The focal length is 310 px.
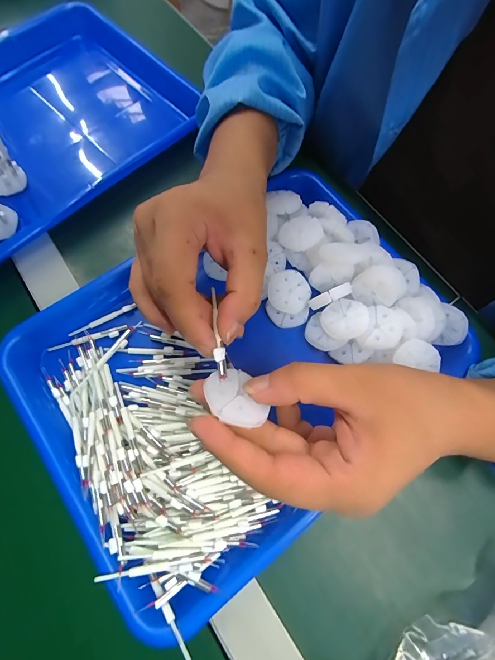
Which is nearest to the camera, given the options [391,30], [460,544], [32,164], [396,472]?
[396,472]

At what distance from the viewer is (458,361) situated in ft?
0.869

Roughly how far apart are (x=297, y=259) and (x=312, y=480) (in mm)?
194

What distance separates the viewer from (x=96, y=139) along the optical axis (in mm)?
346

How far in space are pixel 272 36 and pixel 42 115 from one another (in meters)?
0.268

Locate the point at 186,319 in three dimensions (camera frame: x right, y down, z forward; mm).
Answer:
(-34, -6, 170)

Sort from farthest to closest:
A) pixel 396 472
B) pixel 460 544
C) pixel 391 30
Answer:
pixel 460 544, pixel 391 30, pixel 396 472

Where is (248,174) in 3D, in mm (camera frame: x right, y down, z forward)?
(1, -112, 223)

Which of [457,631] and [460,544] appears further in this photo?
[460,544]

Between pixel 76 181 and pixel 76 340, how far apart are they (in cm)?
18.2

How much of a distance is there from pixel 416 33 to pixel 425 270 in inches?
7.55

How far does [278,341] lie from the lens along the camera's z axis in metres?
0.281

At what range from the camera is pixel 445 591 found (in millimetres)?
236

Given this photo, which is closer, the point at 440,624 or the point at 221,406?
the point at 221,406

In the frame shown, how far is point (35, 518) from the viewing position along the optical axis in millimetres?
663

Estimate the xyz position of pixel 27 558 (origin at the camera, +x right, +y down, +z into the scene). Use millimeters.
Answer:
(-436, 452, 623)

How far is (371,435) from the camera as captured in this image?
156 millimetres

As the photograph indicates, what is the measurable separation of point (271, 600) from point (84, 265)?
1.042ft

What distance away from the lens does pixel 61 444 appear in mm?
237

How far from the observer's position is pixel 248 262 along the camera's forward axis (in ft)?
0.637

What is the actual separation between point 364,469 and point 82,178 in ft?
1.212

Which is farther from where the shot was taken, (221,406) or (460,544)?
(460,544)

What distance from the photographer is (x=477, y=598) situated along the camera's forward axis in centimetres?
23.3
